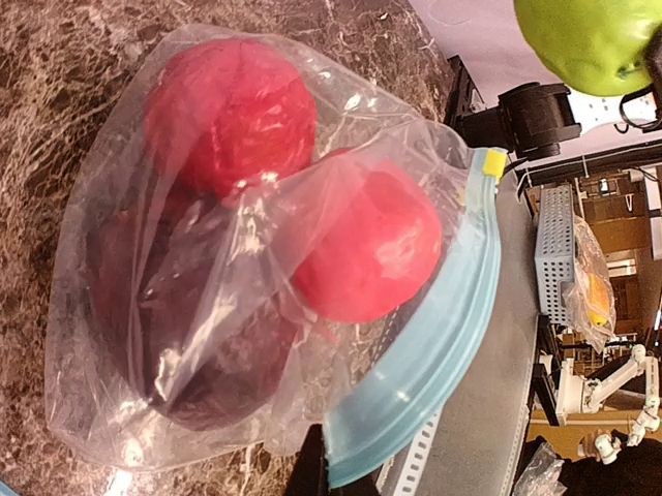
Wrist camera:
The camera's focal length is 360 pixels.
Operator: How much extra depth does the spot at pixel (415, 464) have over the spot at pixel (218, 138)? Answer in a sentence.
Robot: My estimate is 15.9 cm.
Operator: How far into the scene is the spot at pixel (73, 21), counting from the camera? Tell me briefly.
Robot: 12.1 cm or so.
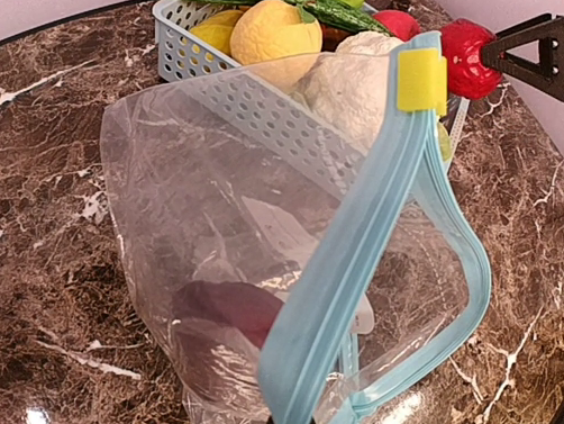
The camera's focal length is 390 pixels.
Operator: How far into the scene is the spot at pixel (158, 26), counting from the camera? Tell me briefly.
Robot: 29.9 cm or so.
